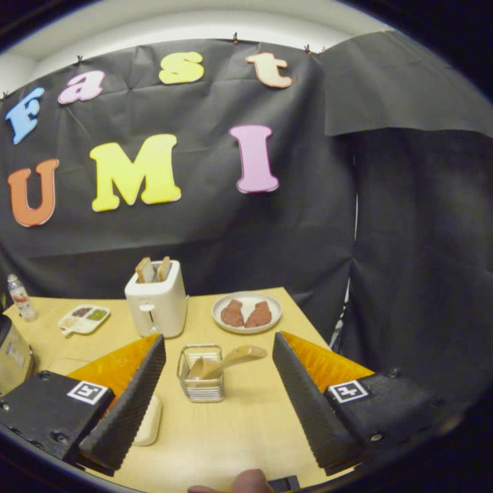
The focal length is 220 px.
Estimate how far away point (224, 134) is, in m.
0.755
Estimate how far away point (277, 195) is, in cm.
81.8
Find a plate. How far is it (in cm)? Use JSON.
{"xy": [247, 296], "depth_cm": 68.5}
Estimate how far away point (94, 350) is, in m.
0.466
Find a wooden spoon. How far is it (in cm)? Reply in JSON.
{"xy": [205, 370], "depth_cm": 32.7}
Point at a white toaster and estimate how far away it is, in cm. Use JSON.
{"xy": [156, 298], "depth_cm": 49.1}
